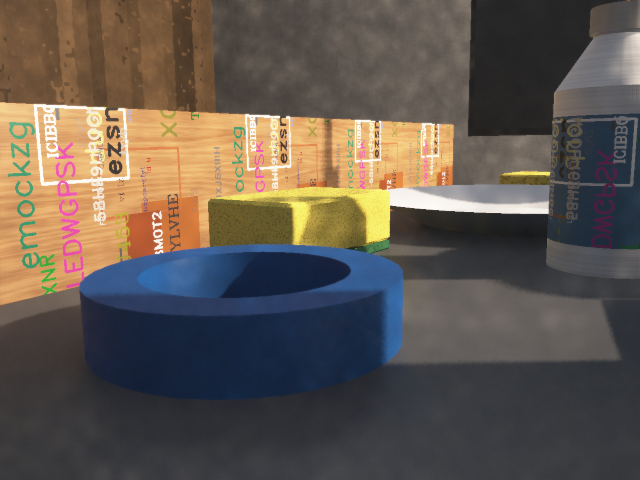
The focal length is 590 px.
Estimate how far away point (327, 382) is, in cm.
17.0
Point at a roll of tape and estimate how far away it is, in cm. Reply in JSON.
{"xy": [241, 330], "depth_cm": 16.0}
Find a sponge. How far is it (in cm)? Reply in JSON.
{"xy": [303, 218], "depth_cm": 31.2}
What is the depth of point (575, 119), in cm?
29.9
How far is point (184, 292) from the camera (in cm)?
24.1
